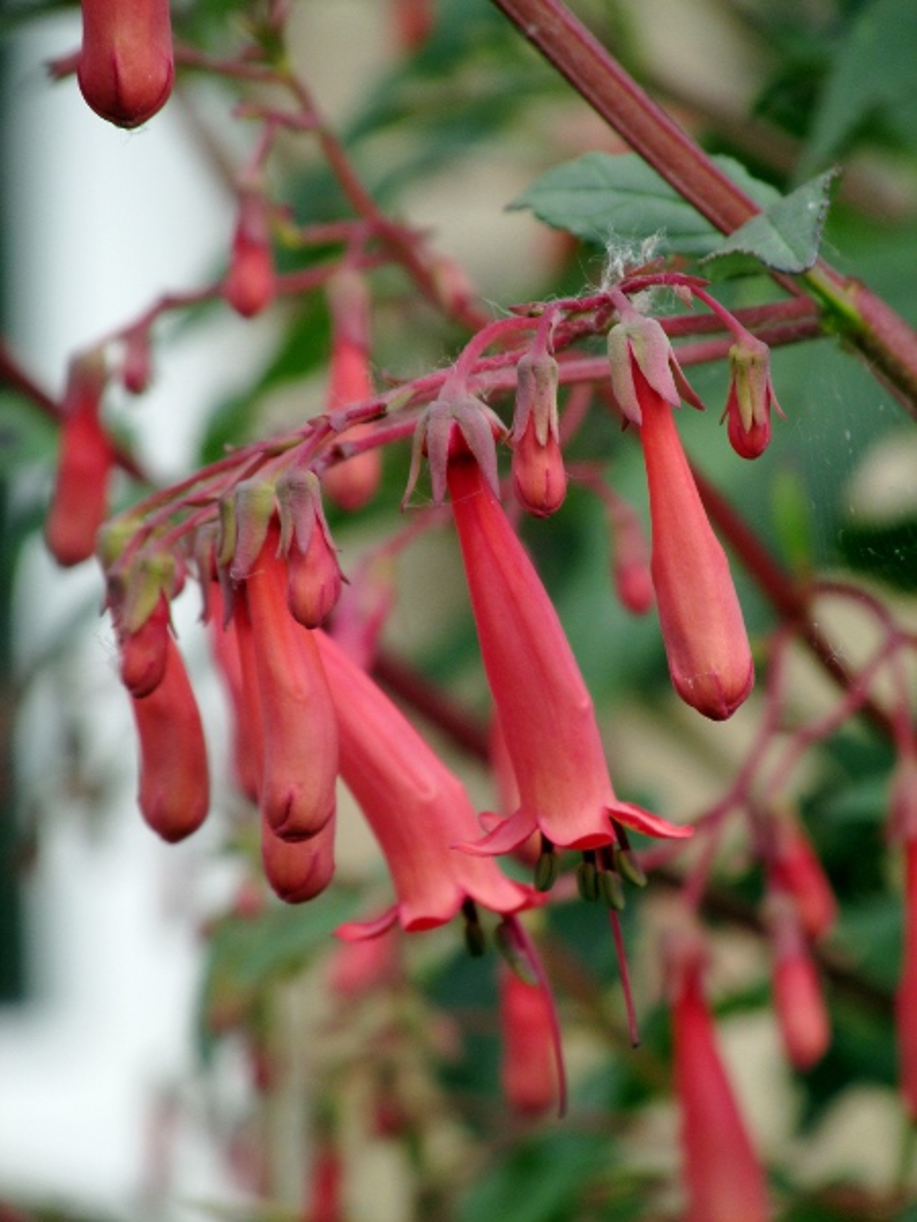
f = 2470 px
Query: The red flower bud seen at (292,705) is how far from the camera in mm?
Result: ~209 mm
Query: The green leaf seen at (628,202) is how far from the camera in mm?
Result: ~236 mm
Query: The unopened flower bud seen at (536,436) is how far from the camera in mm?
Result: ~206 mm
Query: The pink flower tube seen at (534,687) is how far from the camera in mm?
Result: ~215 mm
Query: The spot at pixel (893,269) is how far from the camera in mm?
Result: ~336 mm
